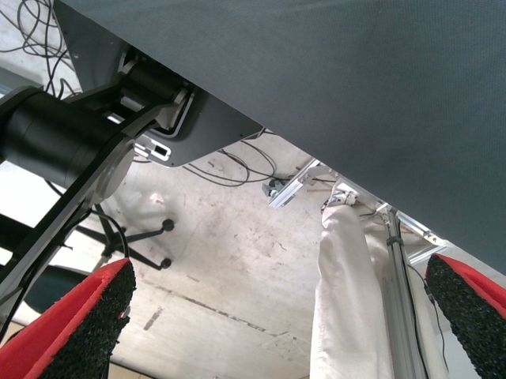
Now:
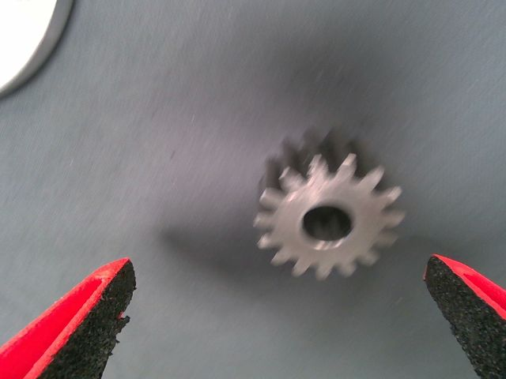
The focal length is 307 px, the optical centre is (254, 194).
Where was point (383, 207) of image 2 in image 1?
out of view
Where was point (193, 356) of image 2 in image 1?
out of view
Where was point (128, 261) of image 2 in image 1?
on the gripper
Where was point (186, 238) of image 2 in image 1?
out of view
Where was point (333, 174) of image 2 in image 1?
out of view
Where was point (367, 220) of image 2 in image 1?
out of view
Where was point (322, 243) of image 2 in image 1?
out of view
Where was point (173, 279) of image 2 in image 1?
out of view
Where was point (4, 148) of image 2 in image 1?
out of view
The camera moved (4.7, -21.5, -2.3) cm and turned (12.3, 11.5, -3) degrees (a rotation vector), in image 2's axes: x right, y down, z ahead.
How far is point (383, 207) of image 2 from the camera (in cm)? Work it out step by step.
Same point in image 1: out of view, so can't triangulate
Depth: about 8.4 cm
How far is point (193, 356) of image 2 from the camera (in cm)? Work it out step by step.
Same point in image 1: out of view, so can't triangulate
Depth: about 16.1 cm
